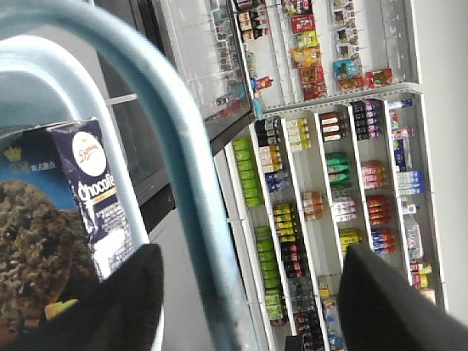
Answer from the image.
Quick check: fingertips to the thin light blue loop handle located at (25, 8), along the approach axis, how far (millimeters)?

roughly 33 millimeters

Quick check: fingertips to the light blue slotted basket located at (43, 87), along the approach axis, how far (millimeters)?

roughly 138 millimeters

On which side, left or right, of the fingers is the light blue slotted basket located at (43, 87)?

left

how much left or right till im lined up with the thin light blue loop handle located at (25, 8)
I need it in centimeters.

6.8 centimeters left

